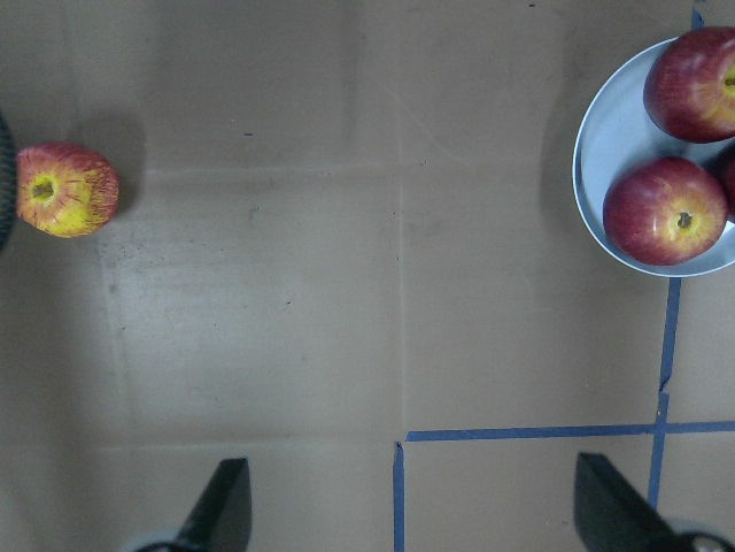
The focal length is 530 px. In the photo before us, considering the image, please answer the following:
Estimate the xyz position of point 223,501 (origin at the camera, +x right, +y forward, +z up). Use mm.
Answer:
(-33, 122, -51)

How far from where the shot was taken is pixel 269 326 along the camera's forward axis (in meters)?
0.457

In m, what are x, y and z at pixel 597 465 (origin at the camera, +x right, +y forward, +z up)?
(0.058, 0.135, -0.047)

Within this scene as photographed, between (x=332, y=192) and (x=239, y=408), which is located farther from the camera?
(x=239, y=408)

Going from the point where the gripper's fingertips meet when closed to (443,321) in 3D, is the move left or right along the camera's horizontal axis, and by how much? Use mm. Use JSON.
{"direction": "right", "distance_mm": 52}

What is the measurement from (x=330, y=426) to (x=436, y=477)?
0.110 metres

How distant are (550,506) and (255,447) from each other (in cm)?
27.8

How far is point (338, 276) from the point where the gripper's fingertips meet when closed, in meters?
0.295

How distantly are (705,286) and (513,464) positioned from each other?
225 mm

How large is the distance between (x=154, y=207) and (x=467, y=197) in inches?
10.07

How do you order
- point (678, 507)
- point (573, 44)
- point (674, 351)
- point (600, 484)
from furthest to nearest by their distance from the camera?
point (678, 507), point (674, 351), point (573, 44), point (600, 484)

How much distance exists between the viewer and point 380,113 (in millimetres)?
419

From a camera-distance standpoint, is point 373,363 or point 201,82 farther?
point 373,363

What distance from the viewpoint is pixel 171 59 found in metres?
0.411

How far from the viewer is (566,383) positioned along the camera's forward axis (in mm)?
468

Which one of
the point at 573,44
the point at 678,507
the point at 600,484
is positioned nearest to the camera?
the point at 600,484

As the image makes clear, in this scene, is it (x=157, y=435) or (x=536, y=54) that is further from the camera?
(x=157, y=435)

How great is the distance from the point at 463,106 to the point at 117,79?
0.888ft

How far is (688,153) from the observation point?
0.413 meters

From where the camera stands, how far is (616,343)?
1.511ft

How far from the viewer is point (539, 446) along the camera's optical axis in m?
0.482

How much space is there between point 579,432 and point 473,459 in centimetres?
9.8

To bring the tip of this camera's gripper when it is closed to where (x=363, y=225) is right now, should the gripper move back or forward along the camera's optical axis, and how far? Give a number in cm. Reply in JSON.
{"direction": "forward", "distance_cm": 27.8}

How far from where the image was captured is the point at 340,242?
0.441 meters

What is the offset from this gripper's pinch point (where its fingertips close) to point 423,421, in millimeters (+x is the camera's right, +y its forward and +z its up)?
(36, 315, -70)

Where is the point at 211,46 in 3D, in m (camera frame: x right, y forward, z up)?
(-0.121, 0.409, 0.178)

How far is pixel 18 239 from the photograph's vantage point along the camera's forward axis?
1.447 feet
